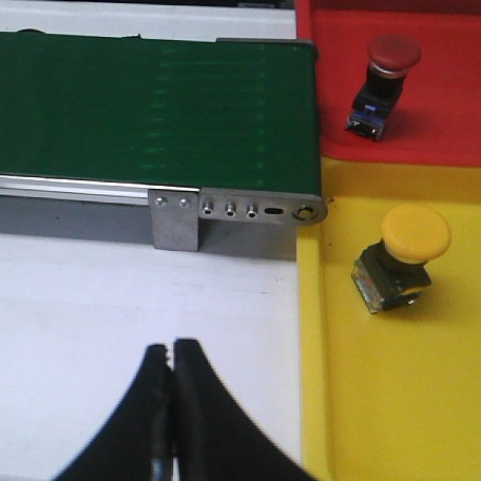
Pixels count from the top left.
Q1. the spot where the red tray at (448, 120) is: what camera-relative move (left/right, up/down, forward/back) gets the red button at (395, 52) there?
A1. Right by 7.4 cm, then down by 3.5 cm, then forward by 6.5 cm.

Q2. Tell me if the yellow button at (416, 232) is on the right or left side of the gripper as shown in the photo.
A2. Right.

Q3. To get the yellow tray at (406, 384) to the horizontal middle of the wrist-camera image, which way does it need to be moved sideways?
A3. Left.

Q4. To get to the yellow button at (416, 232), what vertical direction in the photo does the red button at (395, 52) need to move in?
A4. Down.

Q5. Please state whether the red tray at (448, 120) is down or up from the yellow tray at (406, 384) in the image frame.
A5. Up.

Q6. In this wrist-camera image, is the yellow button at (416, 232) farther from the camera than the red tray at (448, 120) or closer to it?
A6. Closer.

